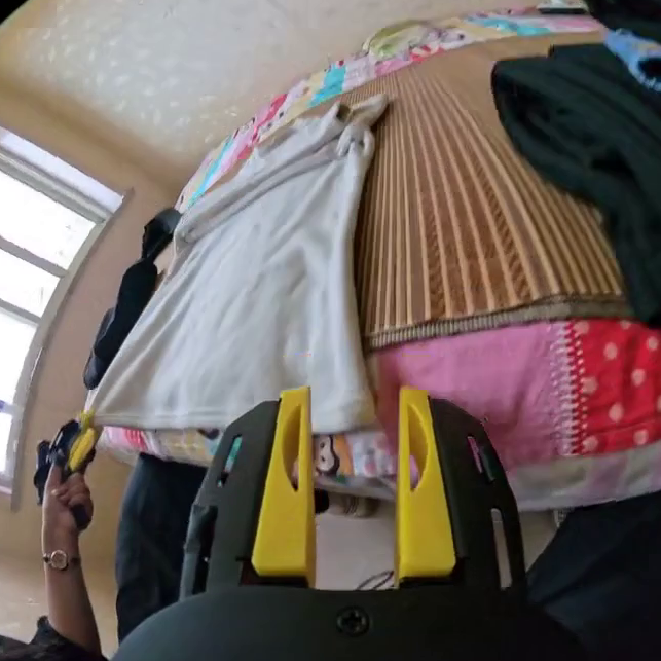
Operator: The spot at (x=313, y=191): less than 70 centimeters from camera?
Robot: Yes.
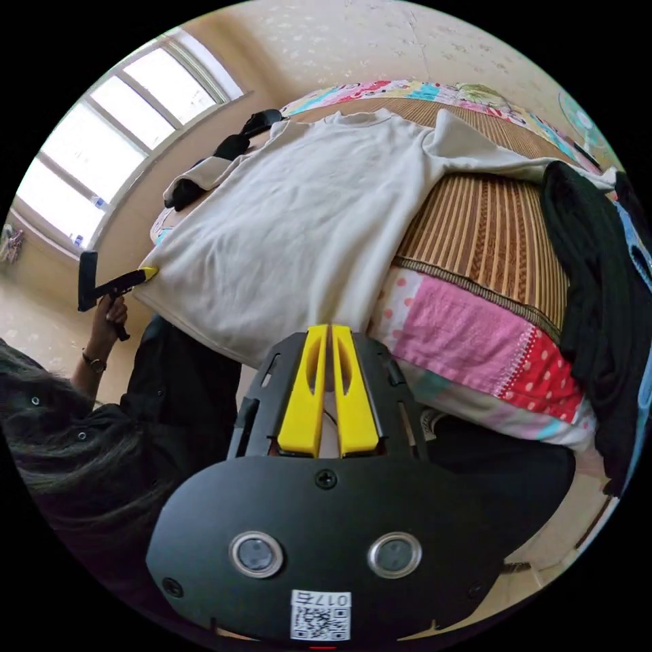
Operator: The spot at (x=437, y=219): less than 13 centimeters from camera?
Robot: No.
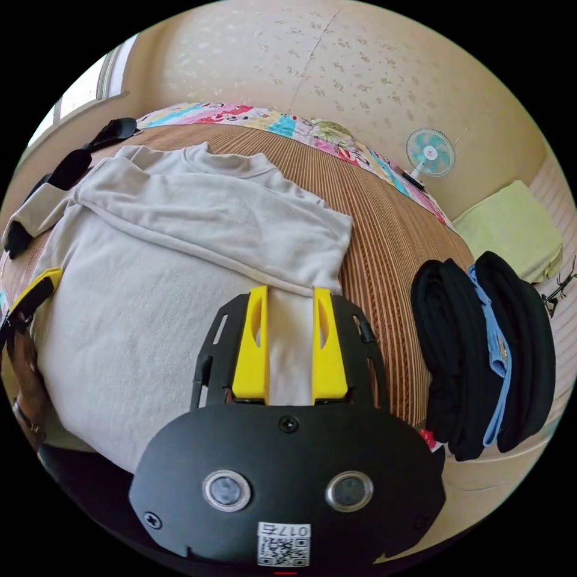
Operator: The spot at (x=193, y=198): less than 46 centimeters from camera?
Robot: Yes.
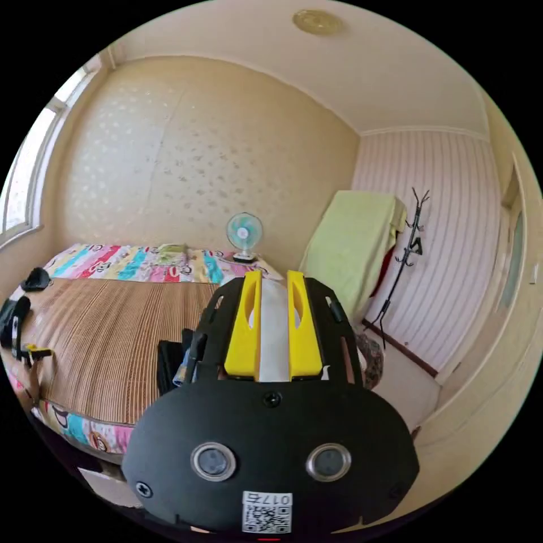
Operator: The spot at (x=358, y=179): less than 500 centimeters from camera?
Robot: Yes.
